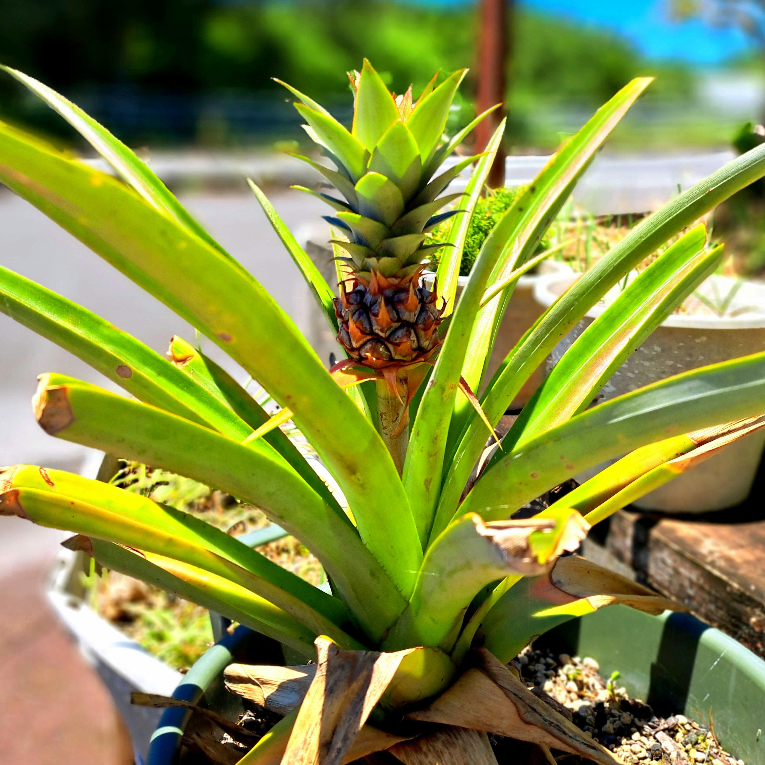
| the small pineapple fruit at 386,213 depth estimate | 23in |
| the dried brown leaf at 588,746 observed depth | 23in |
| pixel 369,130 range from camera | 23in |
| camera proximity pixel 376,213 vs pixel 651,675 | pixel 376,213 |
